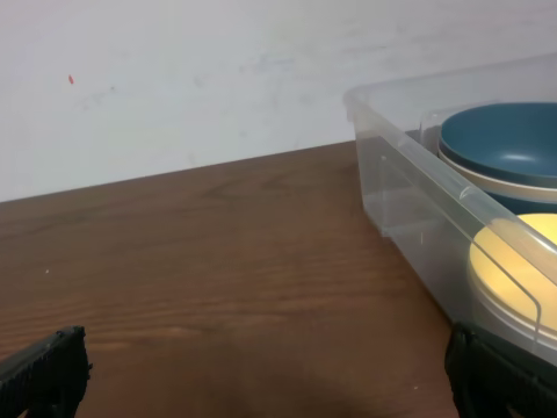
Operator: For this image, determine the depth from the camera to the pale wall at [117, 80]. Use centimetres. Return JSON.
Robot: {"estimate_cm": 53}
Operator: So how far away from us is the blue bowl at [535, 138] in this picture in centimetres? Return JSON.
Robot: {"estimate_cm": 41}
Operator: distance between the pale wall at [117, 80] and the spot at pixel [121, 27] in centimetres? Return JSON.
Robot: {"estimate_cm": 7}
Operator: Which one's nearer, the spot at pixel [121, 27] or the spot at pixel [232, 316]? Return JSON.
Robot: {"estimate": "spot at pixel [232, 316]"}
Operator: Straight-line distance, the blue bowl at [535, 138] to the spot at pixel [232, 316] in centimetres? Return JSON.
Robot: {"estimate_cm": 36}
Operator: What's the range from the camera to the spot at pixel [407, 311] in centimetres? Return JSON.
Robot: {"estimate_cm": 32}
